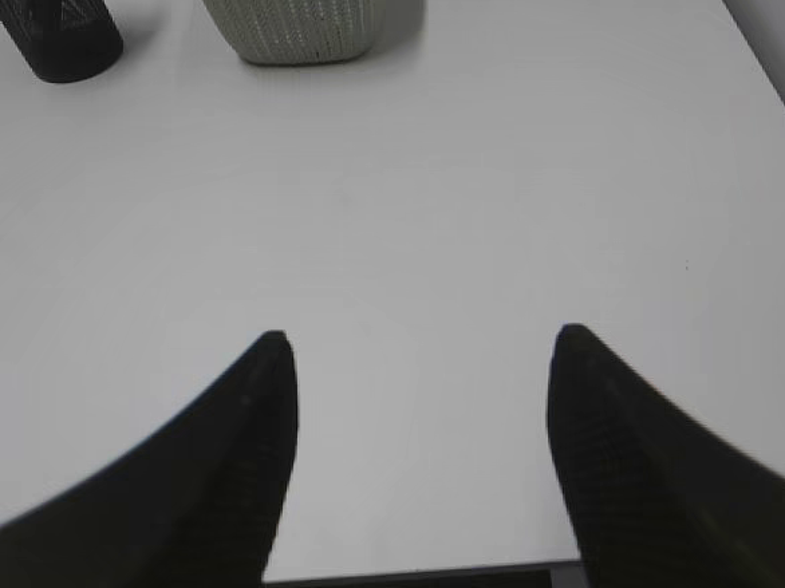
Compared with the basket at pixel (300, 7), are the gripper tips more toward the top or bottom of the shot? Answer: bottom
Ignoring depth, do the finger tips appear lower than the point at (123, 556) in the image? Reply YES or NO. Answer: NO
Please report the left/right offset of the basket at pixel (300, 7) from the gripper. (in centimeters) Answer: left by 8.4 cm
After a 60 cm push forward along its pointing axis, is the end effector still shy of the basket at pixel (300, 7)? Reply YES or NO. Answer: NO
